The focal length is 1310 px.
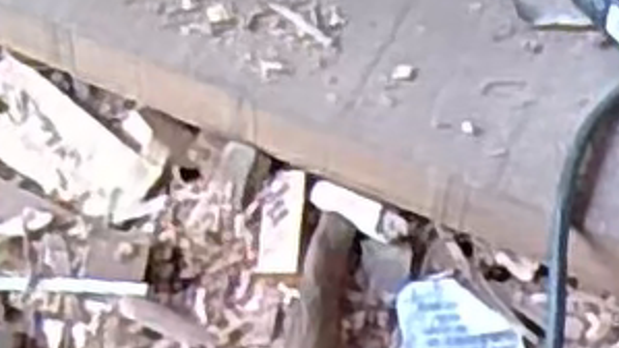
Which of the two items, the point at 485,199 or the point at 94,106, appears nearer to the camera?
the point at 485,199

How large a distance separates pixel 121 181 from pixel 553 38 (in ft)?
0.632

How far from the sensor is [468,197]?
0.516m

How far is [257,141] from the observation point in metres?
0.549

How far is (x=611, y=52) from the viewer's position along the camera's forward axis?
549 millimetres

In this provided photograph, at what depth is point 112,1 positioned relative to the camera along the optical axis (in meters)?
0.564

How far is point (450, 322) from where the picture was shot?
20.51 inches

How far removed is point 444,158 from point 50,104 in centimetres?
17.7

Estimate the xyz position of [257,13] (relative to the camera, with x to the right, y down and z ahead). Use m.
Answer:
(-0.022, -0.068, 0.563)

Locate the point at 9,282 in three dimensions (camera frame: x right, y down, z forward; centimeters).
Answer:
(-11.9, 4.3, 53.8)

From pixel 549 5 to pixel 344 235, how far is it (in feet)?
0.455

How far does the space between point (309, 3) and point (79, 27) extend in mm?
97

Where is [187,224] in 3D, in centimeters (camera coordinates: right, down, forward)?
(-5.0, 2.1, 54.8)

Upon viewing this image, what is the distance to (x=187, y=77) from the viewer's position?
54.9 centimetres

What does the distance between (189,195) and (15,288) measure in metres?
0.078

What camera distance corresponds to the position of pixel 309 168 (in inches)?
21.53

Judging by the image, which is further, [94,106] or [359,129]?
[94,106]

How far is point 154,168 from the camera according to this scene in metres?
0.562

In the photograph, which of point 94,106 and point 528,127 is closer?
point 528,127

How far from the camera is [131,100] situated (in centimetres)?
57.8

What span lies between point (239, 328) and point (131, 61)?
12.5 centimetres
